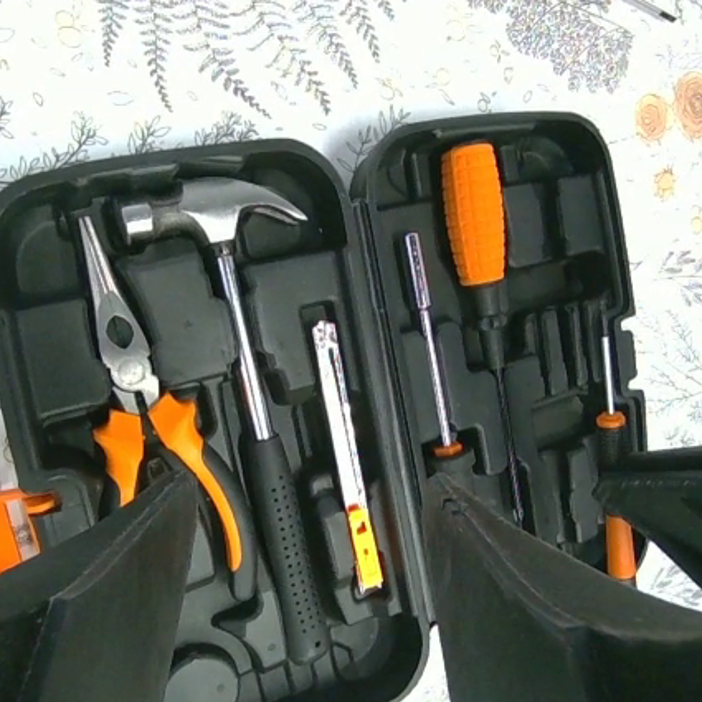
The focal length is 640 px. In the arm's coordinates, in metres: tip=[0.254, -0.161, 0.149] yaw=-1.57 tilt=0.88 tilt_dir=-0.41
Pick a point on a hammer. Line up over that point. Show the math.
Hammer: at (207, 207)
Where the gripper would land: (189, 429)
Gap right in the image ≈ 0.008 m
Gap up in the image ≈ 0.084 m
Image right, in the arm's axes = (cos(yaw), sin(yaw)) = (cos(-1.57), sin(-1.57)) = (0.001, -1.000)
Image up, in the arm's axes = (-sin(yaw), cos(yaw)) = (1.000, 0.001)
Move = gap right · image right + gap up · image up = 0.008 · (0.001, -1.000) + 0.084 · (1.000, 0.001) = (0.084, -0.008) m
New position = tip + move = (0.254, -0.161) + (0.084, -0.008) = (0.338, -0.169) m
Length of the move = √(0.084² + (-0.008)²) = 0.084 m
Lined up to begin with (within 0.02 m)? 0.084 ≥ 0.02, so no
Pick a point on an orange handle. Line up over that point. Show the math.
Orange handle: at (471, 182)
Where the gripper would land: (189, 429)
Gap right in the image ≈ 0.127 m
Gap up in the image ≈ 0.105 m
Image right, in the arm's axes = (cos(yaw), sin(yaw)) = (cos(-1.57), sin(-1.57)) = (0.001, -1.000)
Image up, in the arm's axes = (-sin(yaw), cos(yaw)) = (1.000, 0.001)
Move = gap right · image right + gap up · image up = 0.127 · (0.001, -1.000) + 0.105 · (1.000, 0.001) = (0.105, -0.127) m
New position = tip + move = (0.254, -0.161) + (0.105, -0.127) = (0.359, -0.288) m
Length of the move = √(0.105² + (-0.127)²) = 0.165 m
Lined up to begin with (within 0.02 m)? 0.165 ≥ 0.02, so no
